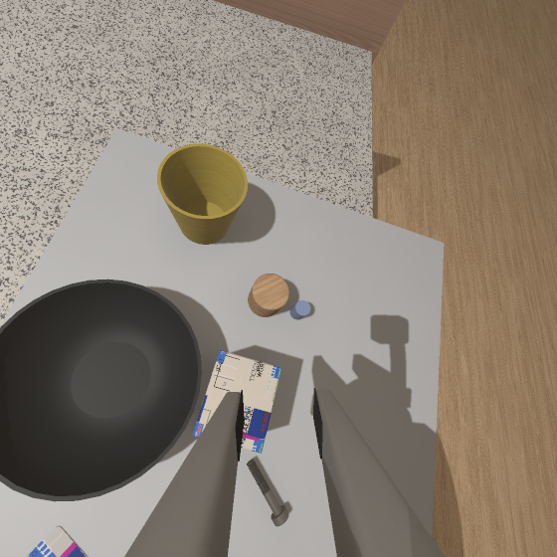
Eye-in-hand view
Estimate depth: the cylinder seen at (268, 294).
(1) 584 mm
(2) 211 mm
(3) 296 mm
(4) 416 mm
3
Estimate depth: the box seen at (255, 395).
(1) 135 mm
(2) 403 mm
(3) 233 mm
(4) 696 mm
3
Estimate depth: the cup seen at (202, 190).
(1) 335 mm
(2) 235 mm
1
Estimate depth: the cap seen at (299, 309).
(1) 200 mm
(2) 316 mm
2
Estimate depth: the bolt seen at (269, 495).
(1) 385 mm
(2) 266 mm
2
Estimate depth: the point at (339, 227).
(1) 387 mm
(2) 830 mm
1
